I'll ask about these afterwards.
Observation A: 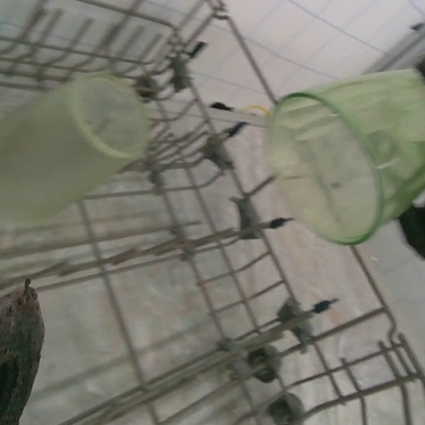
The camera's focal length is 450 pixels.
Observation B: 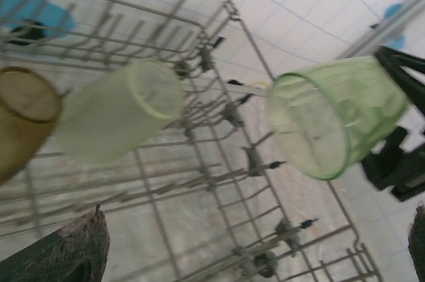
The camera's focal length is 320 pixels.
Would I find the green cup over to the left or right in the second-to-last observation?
right

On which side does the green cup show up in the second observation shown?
right

